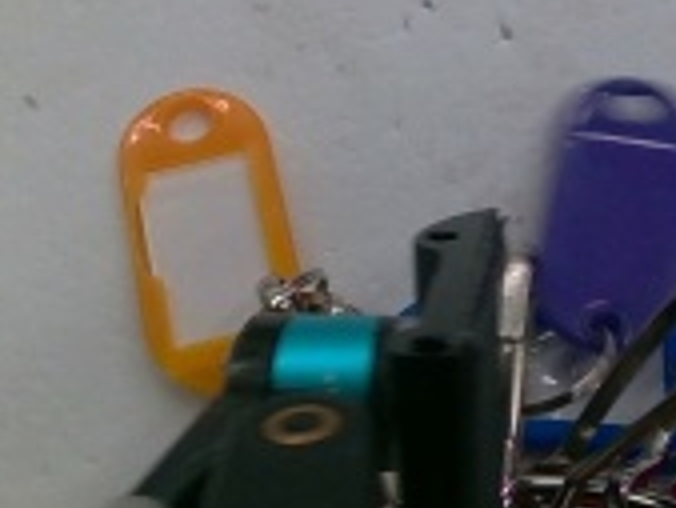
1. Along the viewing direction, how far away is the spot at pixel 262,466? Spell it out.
Three inches.
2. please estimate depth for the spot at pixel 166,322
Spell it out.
Five inches.
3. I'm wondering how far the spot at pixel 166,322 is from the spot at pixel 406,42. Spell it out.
Two inches.
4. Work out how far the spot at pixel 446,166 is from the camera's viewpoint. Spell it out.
Five inches.
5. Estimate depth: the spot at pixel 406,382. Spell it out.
Three inches.
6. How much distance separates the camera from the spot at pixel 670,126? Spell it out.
Five inches.
